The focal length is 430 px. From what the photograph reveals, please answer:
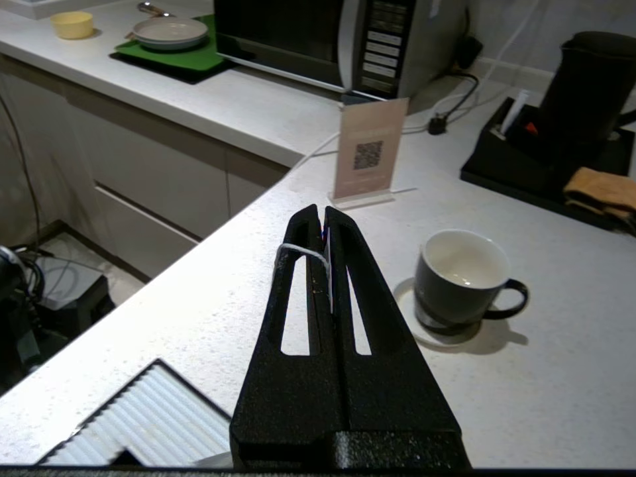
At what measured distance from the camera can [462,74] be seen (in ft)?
3.581

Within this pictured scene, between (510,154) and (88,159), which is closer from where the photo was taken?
(510,154)

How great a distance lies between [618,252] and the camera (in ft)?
2.095

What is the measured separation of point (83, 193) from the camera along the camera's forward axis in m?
1.425

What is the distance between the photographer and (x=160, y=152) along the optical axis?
105.0 cm

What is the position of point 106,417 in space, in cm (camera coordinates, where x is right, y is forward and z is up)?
(-12.6, 24.7, -10.7)

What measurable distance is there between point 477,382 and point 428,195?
330 millimetres

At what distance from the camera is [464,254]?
0.495 m

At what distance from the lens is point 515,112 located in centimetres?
77.7

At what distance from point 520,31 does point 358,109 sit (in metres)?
0.659

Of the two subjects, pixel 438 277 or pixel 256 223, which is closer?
pixel 438 277

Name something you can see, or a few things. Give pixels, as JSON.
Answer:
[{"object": "cup", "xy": [463, 279]}]

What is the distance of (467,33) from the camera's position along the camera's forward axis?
1.070 metres

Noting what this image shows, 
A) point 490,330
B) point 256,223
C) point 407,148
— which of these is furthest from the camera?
point 407,148

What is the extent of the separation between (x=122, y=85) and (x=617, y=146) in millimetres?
1028

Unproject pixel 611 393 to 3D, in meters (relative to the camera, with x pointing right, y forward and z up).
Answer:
(0.303, 0.467, -0.161)

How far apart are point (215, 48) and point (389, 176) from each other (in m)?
0.688

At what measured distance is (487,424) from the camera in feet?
1.405
